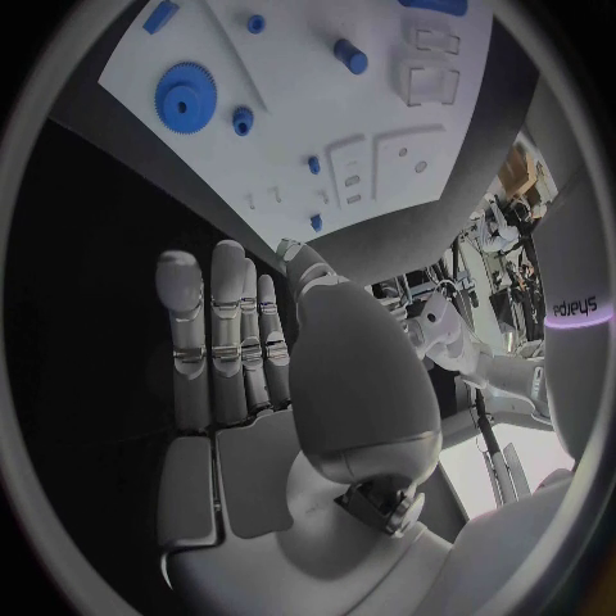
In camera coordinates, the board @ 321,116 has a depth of 14.5cm.
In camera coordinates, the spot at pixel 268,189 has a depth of 22.7cm.
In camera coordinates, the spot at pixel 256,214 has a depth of 26.6cm.
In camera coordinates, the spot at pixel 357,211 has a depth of 29.8cm.
